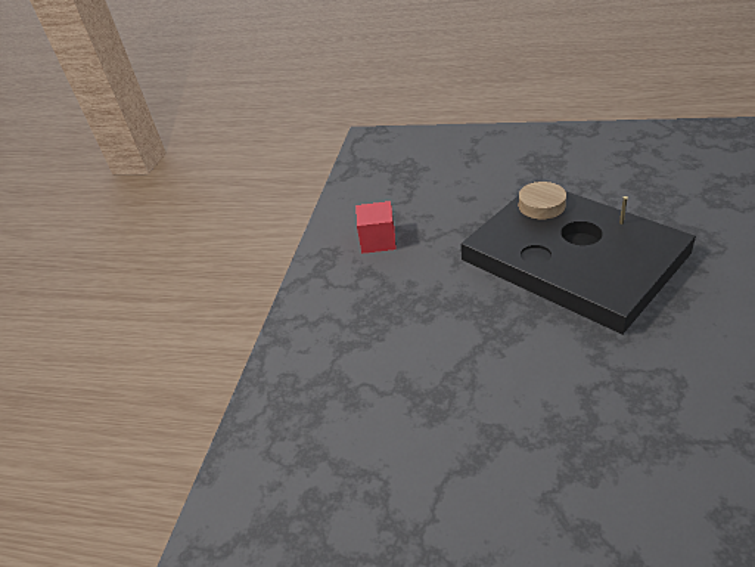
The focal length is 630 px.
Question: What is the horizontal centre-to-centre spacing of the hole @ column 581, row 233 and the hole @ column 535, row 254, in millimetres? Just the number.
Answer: 57

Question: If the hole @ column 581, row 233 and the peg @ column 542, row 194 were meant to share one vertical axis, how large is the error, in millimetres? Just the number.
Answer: 61

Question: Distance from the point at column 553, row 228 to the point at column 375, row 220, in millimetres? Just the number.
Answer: 186

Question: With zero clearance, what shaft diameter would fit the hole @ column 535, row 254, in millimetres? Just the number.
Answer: 30

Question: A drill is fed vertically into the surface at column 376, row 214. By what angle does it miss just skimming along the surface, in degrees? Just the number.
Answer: 90

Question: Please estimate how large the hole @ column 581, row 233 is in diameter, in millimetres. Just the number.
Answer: 40

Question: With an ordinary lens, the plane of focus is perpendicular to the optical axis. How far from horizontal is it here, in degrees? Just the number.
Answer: 49

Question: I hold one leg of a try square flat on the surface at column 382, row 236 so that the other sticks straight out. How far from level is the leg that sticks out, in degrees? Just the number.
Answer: 0

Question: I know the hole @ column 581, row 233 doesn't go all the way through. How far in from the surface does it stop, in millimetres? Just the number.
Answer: 15

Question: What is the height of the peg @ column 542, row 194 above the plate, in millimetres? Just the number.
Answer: 14

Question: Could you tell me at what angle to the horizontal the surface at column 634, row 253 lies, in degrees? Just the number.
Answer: 0

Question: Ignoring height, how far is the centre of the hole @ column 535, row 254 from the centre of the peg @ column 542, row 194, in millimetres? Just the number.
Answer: 83

